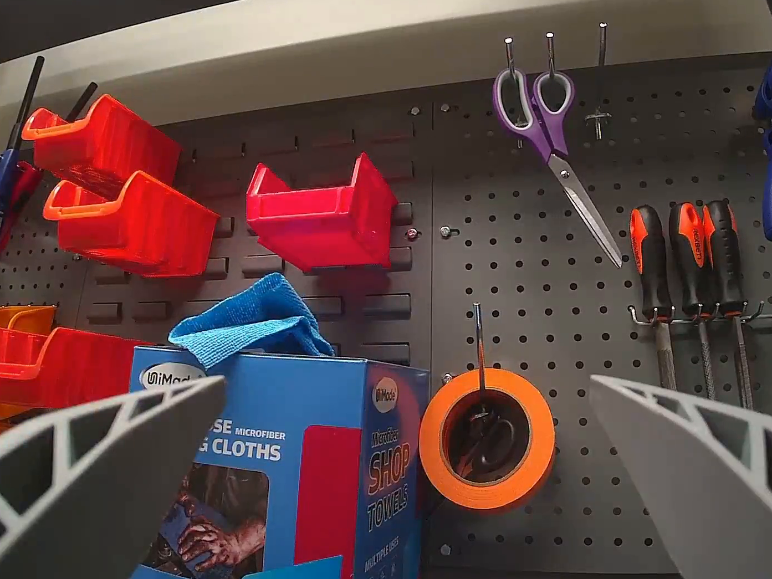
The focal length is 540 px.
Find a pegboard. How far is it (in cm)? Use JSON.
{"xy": [681, 135], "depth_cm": 53.6}
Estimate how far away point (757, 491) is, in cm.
6.3
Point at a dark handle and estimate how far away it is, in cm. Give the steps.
Pixel: (647, 234)
Edge pixels: (642, 205), (659, 319)
Size in pixels = √((659 - 642)² + (319 - 205)²) = 115 px
True size ≈ 10.7 cm
Distance from the camera = focal length · true size / size in pixels = 540 · 10.7 / 115 = 50.2 cm
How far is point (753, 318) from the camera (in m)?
0.450
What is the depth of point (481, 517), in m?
0.465
